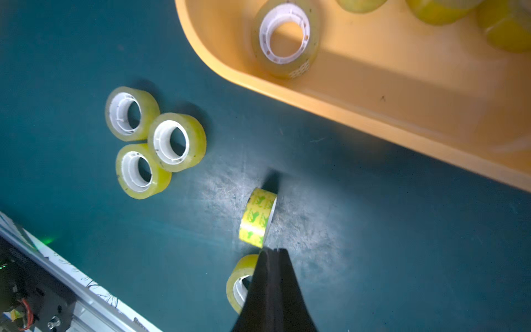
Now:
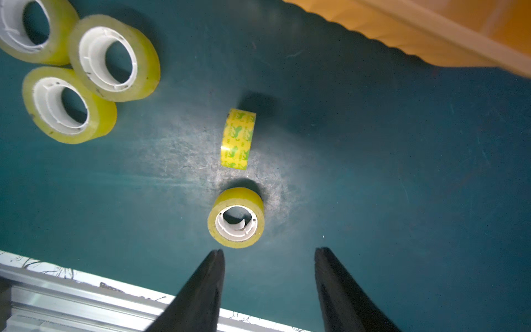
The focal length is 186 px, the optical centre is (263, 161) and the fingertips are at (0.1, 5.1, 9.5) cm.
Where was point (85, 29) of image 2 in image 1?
[160, 121]
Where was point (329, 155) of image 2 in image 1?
[354, 238]
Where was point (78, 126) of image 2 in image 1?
[144, 185]
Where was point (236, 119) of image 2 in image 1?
[255, 204]
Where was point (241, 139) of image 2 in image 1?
[257, 225]
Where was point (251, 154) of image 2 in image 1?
[273, 226]
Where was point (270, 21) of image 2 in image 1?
[296, 114]
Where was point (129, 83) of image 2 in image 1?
[182, 158]
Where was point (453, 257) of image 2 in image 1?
out of view
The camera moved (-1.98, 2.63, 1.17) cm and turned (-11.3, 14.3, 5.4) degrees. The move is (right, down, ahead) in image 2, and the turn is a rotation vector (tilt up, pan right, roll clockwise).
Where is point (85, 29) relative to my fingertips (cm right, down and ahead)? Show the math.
In image 1: (160, 121)
Lens distortion: small, but non-square pixels can throw off triangulation
Estimated depth ≈ 11.6 cm
Right of the camera ≈ -11.2 cm
Down from the camera ≈ -7.7 cm
Offset = (right, down, depth) - fingertips = (-11.2, -7.7, 11.6) - (0.1, 5.1, 9.5) = (-11.3, -12.8, 2.1) cm
If I closed now, would that point be between the fingertips? no
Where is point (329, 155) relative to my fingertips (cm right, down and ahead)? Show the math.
In image 1: (354, 238)
Lens distortion: small, but non-square pixels can throw off triangulation
Estimated depth ≈ 16.5 cm
Right of the camera = (x - centre x) * depth / focal length = (329 - 263) * 16.5 / 186 = 5.9 cm
Down from the camera = (y - centre y) * depth / focal length = (155 - 161) * 16.5 / 186 = -0.5 cm
Offset = (right, down, depth) - fingertips = (5.9, -0.5, 16.5) - (0.1, 5.1, 9.5) = (5.8, -5.6, 7.0) cm
If I closed now, would that point be between the fingertips? no
